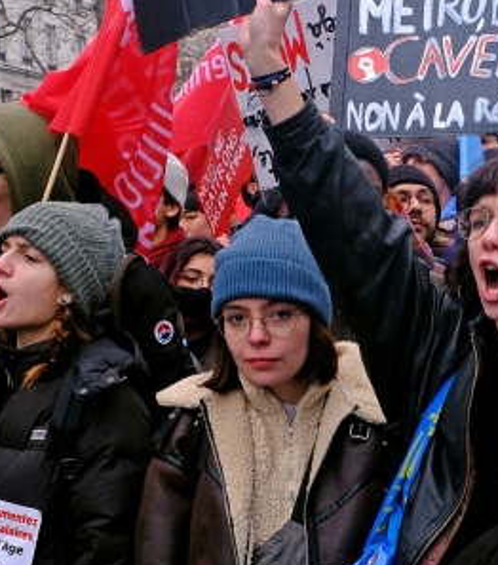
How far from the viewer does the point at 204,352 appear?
13.7 feet

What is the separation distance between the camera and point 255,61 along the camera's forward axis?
2266mm

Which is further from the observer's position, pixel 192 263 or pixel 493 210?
pixel 192 263

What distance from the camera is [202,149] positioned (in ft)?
20.2

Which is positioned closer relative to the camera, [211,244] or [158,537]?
[158,537]

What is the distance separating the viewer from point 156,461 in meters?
2.62

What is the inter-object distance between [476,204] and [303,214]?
424 millimetres

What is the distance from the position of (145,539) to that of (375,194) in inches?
38.6

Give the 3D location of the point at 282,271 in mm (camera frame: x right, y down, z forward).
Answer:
(77, -26, 2605)

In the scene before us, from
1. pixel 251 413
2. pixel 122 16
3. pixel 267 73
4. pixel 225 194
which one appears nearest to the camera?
pixel 267 73

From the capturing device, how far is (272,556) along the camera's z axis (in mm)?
2529

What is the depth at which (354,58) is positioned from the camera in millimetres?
4430

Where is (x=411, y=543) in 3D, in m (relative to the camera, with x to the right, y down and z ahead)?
(0.32, 0.51, 2.21)

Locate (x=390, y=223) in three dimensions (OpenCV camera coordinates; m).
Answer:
(0.29, -0.12, 2.29)

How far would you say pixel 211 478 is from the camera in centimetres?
257

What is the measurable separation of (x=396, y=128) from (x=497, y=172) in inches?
75.3

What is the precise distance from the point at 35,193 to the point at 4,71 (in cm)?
3970

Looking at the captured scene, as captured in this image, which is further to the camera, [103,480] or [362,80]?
[362,80]

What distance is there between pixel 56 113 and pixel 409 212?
1777 millimetres

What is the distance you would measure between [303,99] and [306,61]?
9.46ft

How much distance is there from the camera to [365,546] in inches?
91.7

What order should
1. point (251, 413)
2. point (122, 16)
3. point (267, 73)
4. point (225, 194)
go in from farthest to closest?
point (225, 194) > point (122, 16) > point (251, 413) > point (267, 73)

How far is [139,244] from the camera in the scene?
4.64 m
